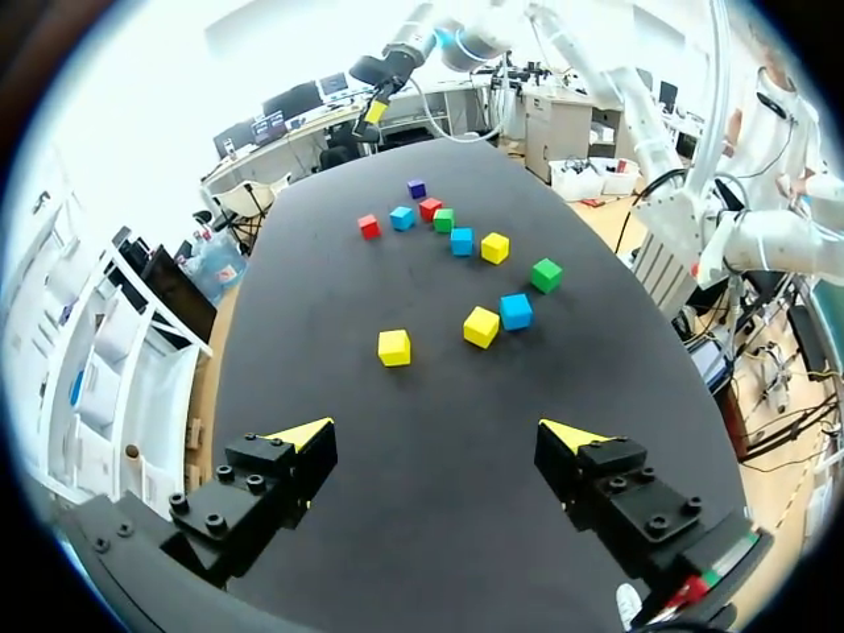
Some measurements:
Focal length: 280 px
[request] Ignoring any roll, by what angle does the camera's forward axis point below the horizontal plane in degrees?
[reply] 52
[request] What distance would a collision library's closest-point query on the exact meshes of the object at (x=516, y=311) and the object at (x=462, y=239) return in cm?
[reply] 11.7
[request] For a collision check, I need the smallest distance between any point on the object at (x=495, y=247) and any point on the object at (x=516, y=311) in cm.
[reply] 8.2
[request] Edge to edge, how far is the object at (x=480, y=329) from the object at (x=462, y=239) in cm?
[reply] 12.5
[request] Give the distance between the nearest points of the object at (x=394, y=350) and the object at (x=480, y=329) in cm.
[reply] 6.1
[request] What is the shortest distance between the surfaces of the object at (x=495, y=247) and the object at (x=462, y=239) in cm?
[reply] 1.3
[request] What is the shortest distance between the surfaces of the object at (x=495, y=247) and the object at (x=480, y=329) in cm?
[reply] 10.1
